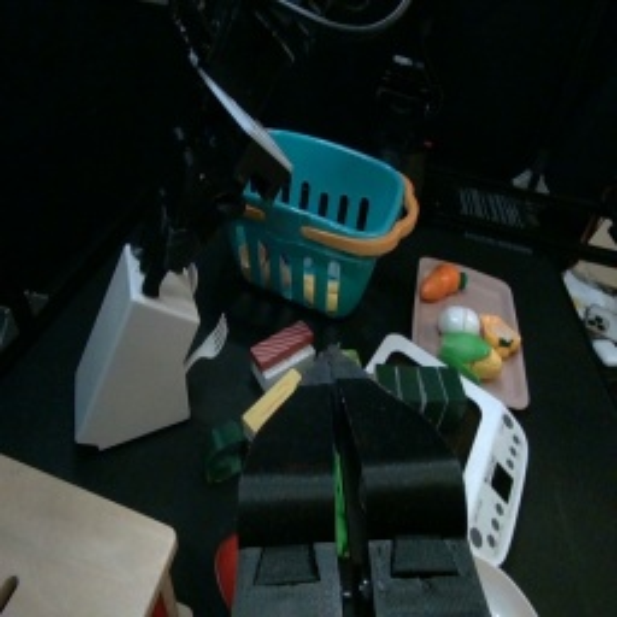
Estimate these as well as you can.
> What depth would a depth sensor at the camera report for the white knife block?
About 0.329 m.
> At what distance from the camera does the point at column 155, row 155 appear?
About 0.682 m.
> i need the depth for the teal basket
About 0.573 m.
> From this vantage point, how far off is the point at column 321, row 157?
About 0.557 m.
